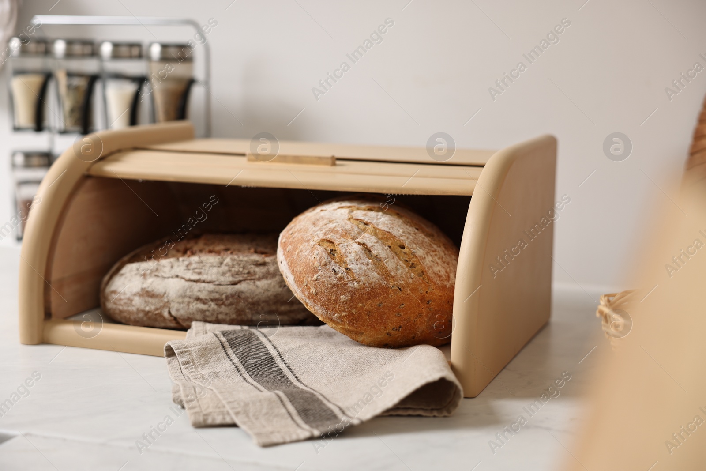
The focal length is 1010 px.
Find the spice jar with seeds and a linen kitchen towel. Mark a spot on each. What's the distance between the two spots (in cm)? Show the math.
Spice jar with seeds: at (76, 83), depth ≈ 109.6 cm
Linen kitchen towel: at (302, 381), depth ≈ 73.5 cm
Offset across the image ≈ 37.9 cm
Depth offset = 109.6 − 73.5 = 36.1 cm
Straight-line distance = √(offset across the image² + depth offset²) = √(37.9² + 36.1²) = 52.3 cm
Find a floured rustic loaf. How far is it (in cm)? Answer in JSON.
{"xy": [202, 284], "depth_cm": 82.9}
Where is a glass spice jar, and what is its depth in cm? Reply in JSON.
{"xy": [29, 82], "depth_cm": 111.1}
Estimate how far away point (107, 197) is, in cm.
90.4
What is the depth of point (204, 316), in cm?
83.1
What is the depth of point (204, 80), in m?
1.16
